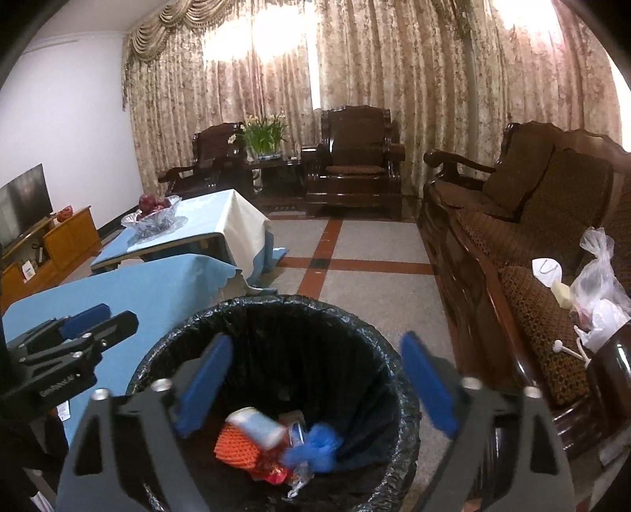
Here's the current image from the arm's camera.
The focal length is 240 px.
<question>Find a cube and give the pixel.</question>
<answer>I don't see any cube in this image.</answer>
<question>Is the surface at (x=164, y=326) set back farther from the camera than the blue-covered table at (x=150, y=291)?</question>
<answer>no</answer>
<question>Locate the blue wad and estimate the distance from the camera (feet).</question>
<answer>(x=316, y=448), 1 ft</answer>
